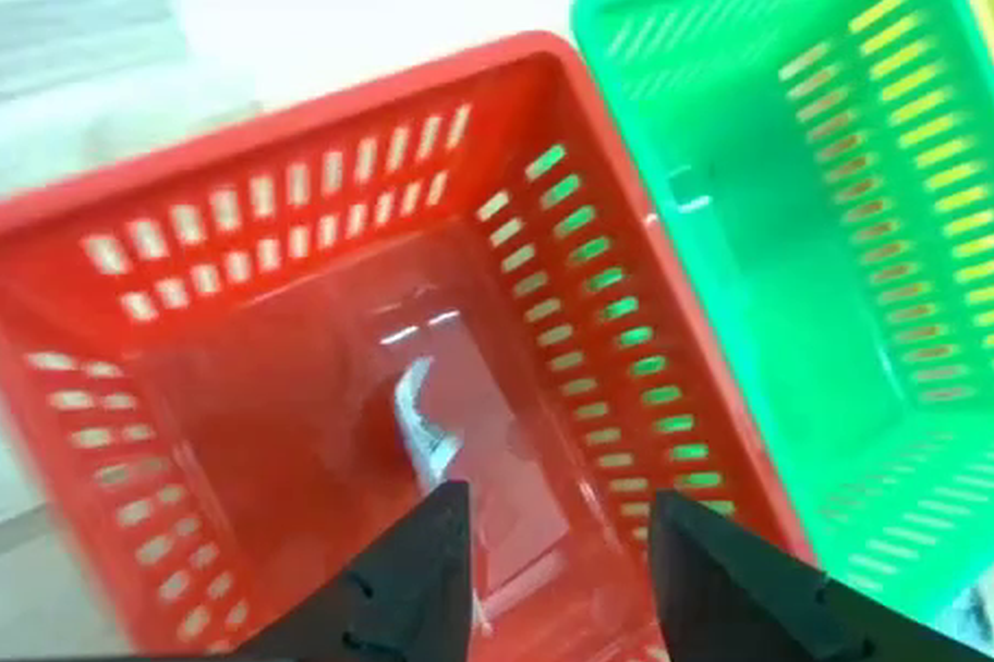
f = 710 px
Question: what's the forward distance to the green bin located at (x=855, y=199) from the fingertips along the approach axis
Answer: 0.127 metres

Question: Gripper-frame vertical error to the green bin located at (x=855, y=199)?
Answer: up 0.038 metres

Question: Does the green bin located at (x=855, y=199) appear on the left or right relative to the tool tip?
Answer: right

